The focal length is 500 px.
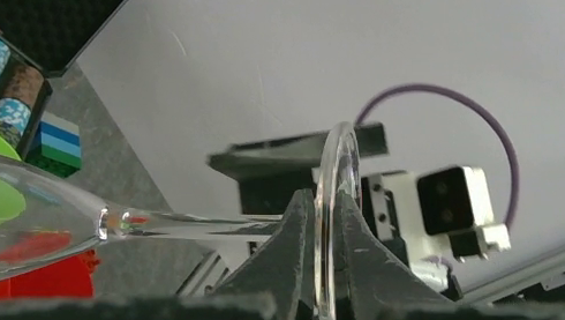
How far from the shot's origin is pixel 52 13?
732 mm

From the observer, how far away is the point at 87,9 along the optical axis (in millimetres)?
759

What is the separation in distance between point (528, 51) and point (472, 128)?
6.09 inches

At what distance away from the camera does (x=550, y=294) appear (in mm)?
969

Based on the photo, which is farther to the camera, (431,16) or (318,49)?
(318,49)

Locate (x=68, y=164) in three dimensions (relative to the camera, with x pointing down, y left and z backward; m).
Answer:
(0.005, 0.294, -0.726)

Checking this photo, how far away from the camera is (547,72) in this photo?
759 mm

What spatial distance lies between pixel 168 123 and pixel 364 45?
0.38 m

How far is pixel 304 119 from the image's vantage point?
878 mm

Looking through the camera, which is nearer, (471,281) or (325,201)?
(325,201)

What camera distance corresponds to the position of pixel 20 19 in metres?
0.71

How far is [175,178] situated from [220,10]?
0.32 meters

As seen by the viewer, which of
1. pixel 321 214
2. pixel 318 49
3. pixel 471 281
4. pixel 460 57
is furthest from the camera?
pixel 471 281

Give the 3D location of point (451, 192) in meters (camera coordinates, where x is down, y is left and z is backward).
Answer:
(0.021, -0.111, -0.318)

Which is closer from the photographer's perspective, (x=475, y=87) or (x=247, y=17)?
(x=475, y=87)

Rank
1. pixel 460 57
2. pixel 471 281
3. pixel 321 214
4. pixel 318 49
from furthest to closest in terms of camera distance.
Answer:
pixel 471 281, pixel 318 49, pixel 460 57, pixel 321 214

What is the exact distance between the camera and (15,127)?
0.63m

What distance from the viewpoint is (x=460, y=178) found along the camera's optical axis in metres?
0.31

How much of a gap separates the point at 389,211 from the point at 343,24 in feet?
1.81

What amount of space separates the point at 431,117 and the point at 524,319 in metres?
0.83

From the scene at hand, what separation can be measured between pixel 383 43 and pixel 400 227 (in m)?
0.54

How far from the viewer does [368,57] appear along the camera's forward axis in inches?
32.37

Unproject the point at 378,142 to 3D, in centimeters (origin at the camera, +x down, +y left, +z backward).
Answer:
(-1.1, -6.3, -31.9)
